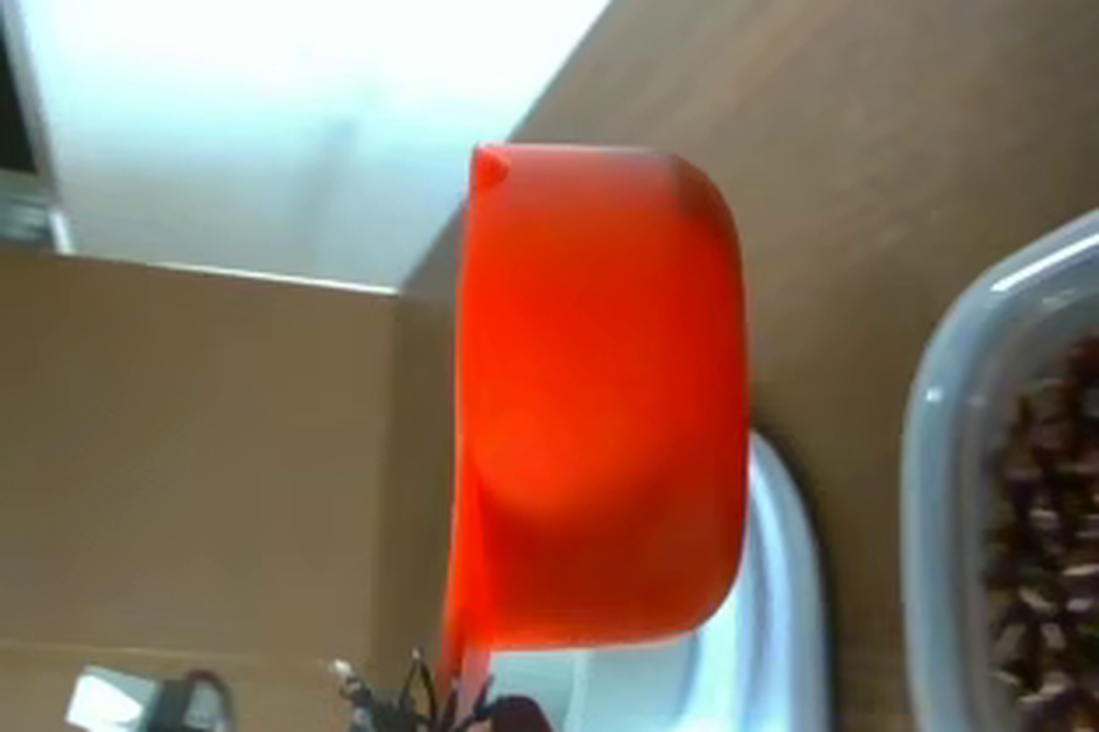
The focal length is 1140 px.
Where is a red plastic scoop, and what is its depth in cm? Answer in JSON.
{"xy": [603, 337], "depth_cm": 11.7}
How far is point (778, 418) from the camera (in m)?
0.441
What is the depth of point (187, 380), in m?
1.221
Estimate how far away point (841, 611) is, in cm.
38.5
